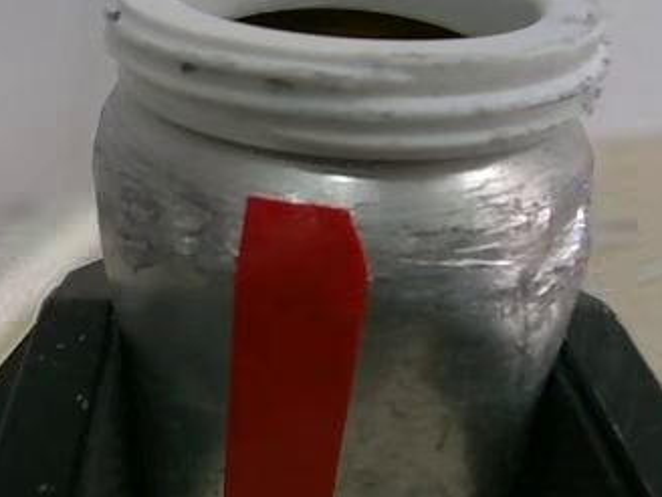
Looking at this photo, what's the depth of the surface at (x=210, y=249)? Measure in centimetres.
6.1 cm
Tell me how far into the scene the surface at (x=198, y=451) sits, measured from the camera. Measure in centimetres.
6.9 cm
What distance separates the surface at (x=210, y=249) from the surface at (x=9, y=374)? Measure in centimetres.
2.3 cm
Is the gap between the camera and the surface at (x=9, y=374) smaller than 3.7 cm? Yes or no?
no
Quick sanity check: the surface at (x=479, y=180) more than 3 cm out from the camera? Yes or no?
yes
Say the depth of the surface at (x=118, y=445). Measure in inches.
2.8 in
